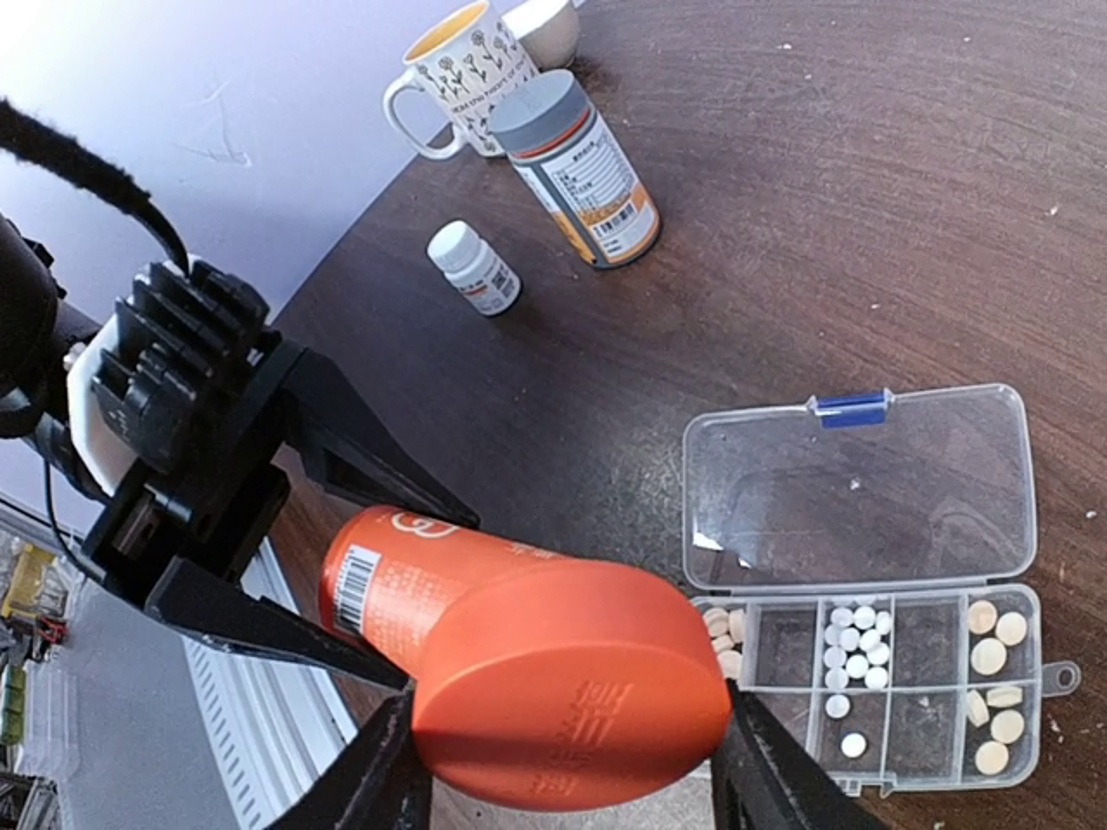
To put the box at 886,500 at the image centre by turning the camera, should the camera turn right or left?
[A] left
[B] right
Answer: B
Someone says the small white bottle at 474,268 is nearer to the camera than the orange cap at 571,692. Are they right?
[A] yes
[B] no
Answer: B
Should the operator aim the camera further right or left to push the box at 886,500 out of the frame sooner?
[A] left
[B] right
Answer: A
